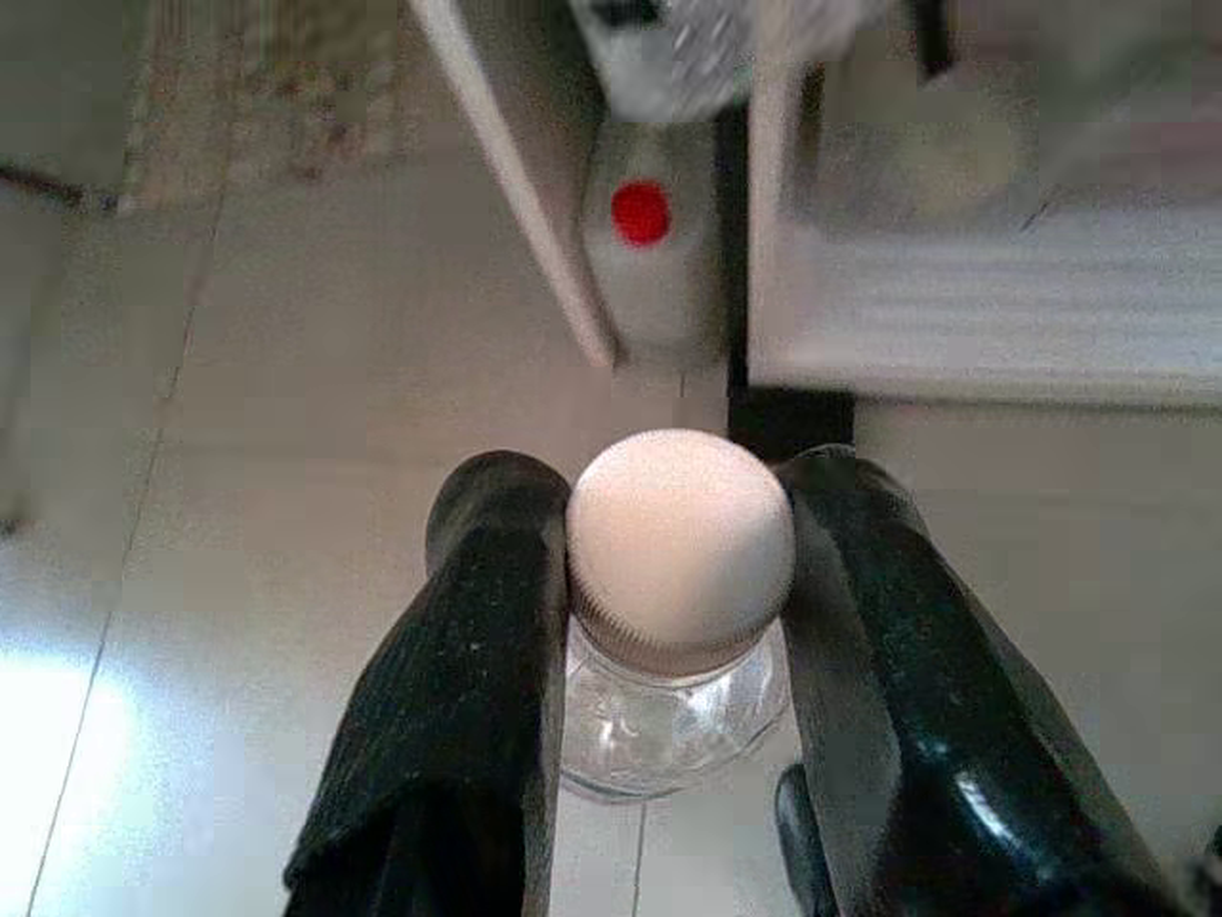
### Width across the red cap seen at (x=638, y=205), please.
approx. 39 mm

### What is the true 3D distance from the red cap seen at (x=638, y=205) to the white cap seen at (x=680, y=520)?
approx. 458 mm

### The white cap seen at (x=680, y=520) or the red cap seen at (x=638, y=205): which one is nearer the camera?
the white cap

